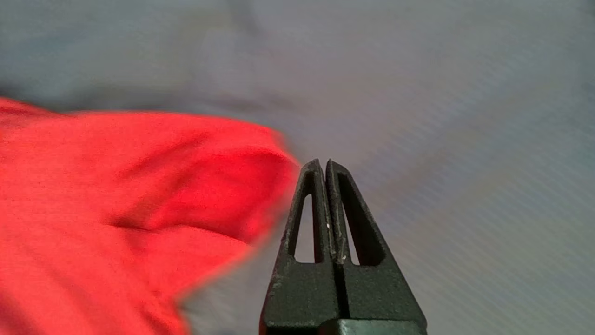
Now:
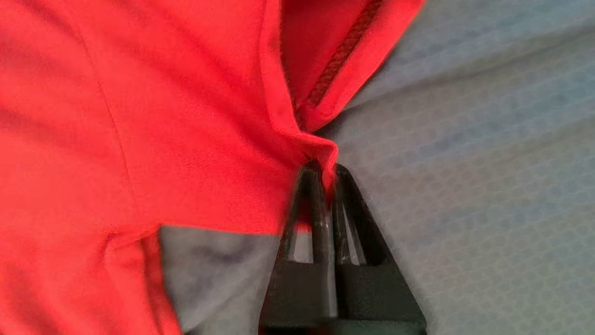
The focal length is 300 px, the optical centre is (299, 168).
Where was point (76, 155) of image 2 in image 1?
[151, 288]
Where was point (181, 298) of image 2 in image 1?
out of view
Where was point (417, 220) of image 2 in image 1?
hidden
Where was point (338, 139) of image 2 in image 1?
hidden
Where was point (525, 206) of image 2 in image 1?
[415, 269]
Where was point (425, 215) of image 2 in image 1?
hidden
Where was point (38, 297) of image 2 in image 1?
out of view
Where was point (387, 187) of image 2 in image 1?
hidden
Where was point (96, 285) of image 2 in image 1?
out of view
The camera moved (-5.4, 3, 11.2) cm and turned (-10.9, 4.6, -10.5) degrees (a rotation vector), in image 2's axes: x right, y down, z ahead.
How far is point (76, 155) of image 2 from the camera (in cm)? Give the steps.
In image 1: (151, 288)
Lens distortion: small
Corrected for the turn = (151, 288) rotated by (10.9, -4.6, 10.5) degrees = (113, 200)
Disparity in y = 200 - 155 = 45 px
Pixels from centre = 200 - 168 = 32 px
Depth = (focal length * move down - pixels from centre * move ahead) / disparity = (300 * 3 - 32 * 11.2) / 45 = (900 - 358.4) / 45 = 541.6 / 45 = 12.0 cm
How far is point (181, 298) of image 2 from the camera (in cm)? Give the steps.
In image 1: out of view, so can't triangulate
Depth by eye ≈ 15.9 cm
